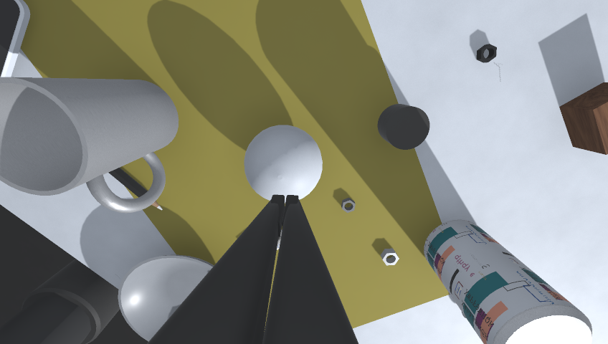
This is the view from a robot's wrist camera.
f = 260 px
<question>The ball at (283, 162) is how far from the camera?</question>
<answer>19.7 cm.</answer>
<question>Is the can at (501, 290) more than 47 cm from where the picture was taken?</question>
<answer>No.</answer>
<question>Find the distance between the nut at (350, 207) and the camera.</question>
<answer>27.8 cm.</answer>
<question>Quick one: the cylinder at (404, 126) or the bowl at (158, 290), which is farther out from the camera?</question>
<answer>The bowl.</answer>
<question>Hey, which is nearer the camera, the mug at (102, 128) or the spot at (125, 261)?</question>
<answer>The mug at (102, 128).</answer>
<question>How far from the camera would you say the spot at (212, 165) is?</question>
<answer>26.7 cm.</answer>
